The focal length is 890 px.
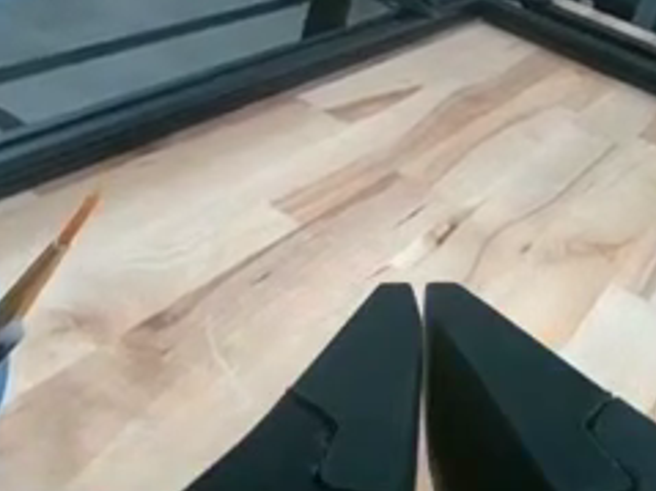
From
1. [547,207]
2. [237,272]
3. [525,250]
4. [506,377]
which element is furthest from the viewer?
[547,207]

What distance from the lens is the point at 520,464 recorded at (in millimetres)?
70

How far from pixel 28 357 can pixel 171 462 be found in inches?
2.60

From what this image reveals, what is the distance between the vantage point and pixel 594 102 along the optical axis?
2.196 feet

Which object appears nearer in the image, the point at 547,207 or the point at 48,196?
the point at 48,196

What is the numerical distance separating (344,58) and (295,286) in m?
0.26

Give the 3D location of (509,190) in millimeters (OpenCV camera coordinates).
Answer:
(105, -32, 511)

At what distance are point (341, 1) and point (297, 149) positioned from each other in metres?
0.26

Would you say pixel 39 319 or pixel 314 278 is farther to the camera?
pixel 314 278

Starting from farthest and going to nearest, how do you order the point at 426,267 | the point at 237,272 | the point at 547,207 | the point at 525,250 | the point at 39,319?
the point at 547,207
the point at 525,250
the point at 426,267
the point at 237,272
the point at 39,319

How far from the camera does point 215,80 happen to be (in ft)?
1.70

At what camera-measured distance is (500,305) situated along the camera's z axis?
412 mm

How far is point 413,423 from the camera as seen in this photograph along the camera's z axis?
7.1 cm

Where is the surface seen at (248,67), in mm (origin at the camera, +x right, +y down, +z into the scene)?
(-49, -111, 545)

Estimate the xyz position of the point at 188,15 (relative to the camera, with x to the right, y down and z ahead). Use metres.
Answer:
(-0.456, -0.751, 2.855)

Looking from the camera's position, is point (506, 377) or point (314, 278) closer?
point (506, 377)

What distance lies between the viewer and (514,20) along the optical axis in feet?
2.52

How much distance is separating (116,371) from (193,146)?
0.572ft

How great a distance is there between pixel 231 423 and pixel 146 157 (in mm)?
180

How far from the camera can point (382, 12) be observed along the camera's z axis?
708mm

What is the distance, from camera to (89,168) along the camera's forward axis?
424mm

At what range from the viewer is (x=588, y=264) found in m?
0.46

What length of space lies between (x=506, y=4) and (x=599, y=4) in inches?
70.43
